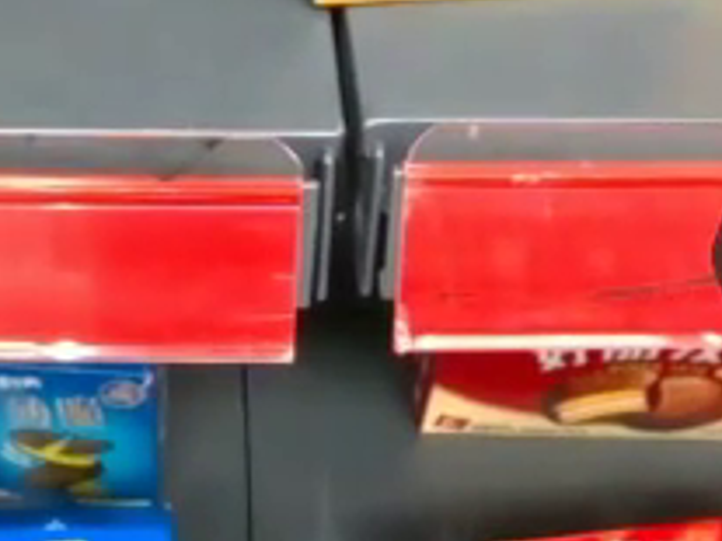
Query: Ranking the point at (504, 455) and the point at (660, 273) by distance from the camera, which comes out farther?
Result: the point at (504, 455)
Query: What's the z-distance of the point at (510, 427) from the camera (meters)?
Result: 0.659 meters
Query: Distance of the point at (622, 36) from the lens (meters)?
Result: 0.246 meters
